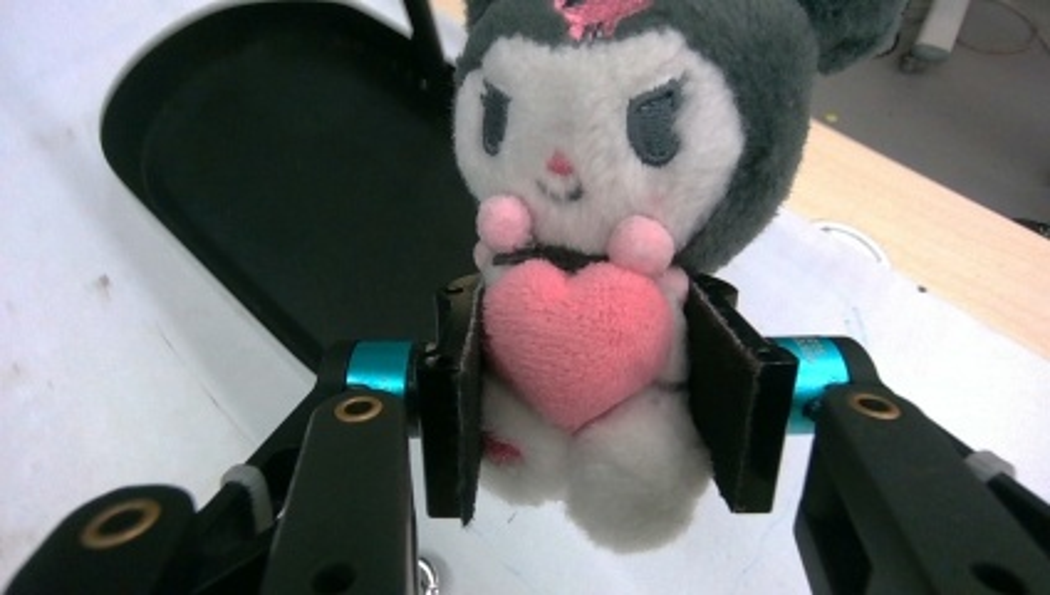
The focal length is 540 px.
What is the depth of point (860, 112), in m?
1.149
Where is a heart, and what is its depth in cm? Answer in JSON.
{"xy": [578, 328], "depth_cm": 8.5}
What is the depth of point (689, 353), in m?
0.094
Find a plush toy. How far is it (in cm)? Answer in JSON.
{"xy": [632, 100], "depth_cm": 8.4}
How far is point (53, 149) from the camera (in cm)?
30.4
